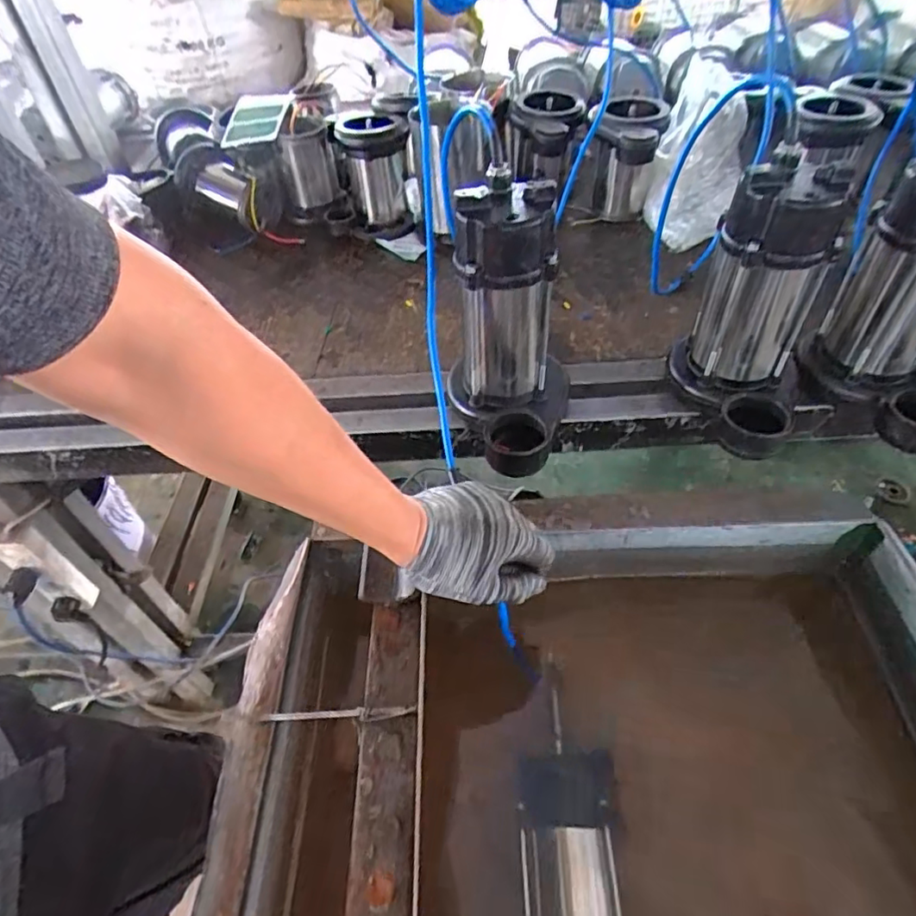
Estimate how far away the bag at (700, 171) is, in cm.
89.1
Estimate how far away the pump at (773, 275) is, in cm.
57.2
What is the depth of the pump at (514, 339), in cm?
55.0
